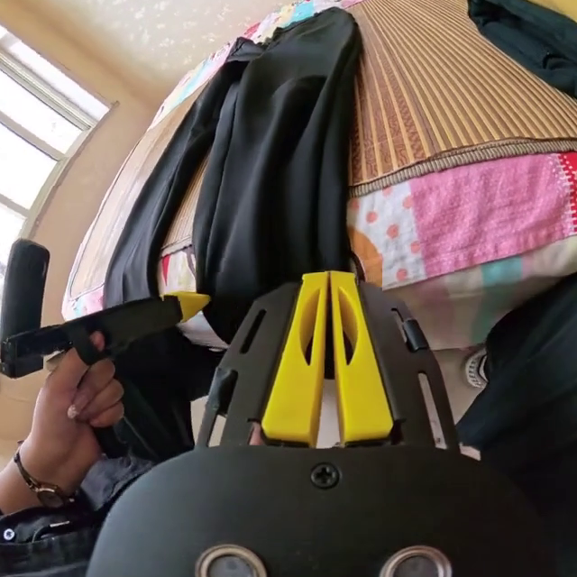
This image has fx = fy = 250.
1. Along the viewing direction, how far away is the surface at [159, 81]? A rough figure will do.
57 inches
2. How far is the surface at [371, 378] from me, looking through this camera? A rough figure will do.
3 inches
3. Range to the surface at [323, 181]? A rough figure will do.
9 inches
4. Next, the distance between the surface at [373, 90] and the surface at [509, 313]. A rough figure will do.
12 inches
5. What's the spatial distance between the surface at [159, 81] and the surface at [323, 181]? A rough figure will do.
87 inches
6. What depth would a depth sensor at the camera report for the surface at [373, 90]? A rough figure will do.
9 inches
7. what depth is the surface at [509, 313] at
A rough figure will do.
8 inches
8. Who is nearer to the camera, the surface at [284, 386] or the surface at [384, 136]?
the surface at [284, 386]
